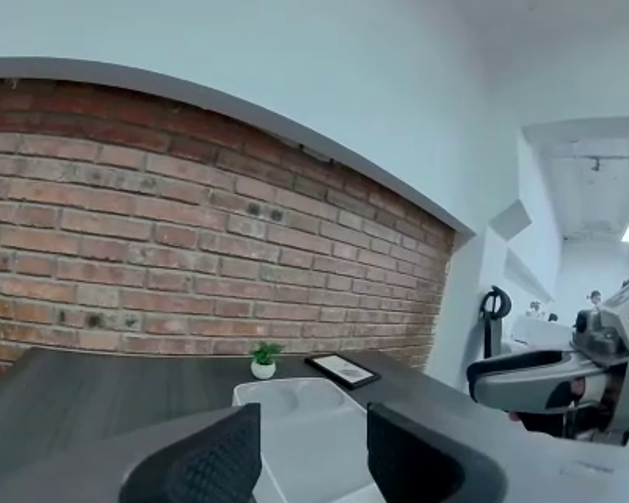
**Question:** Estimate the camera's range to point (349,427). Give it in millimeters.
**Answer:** 292 mm

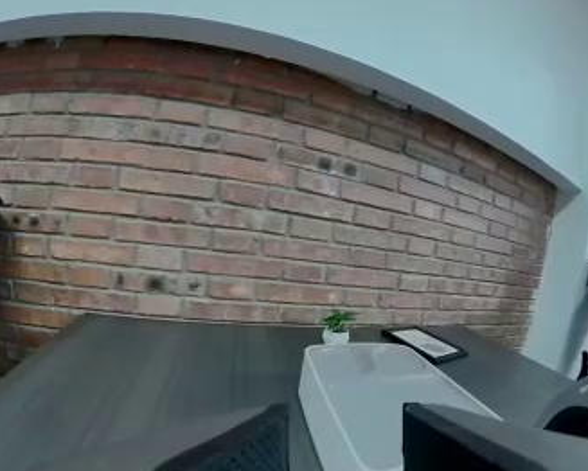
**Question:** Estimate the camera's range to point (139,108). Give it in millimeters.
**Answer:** 609 mm

